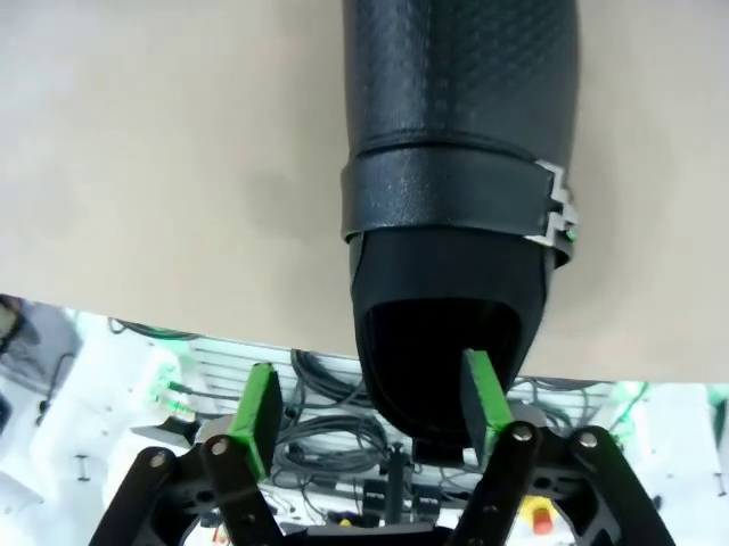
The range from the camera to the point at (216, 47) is 161 millimeters.
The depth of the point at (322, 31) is 153 millimeters.
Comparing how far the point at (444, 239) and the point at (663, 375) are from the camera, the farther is the point at (663, 375).
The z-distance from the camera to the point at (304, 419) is 599 millimeters.
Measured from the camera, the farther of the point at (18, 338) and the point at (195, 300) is the point at (18, 338).
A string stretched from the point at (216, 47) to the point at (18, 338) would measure 3008 millimeters.
